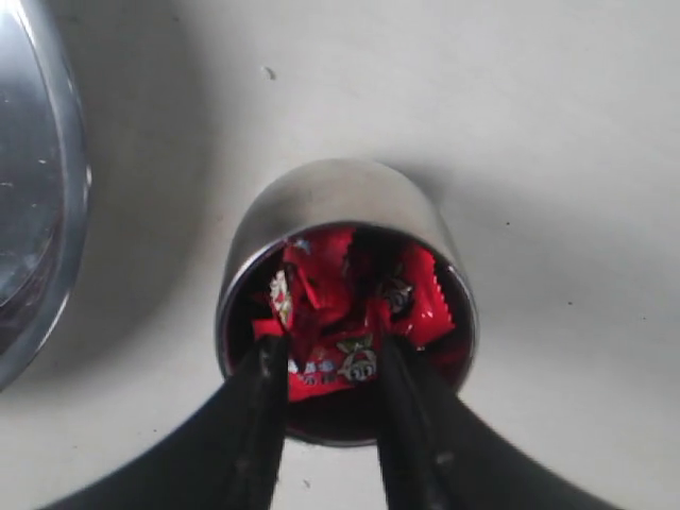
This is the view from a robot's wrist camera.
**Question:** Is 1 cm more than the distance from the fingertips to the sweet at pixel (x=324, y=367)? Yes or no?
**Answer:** no

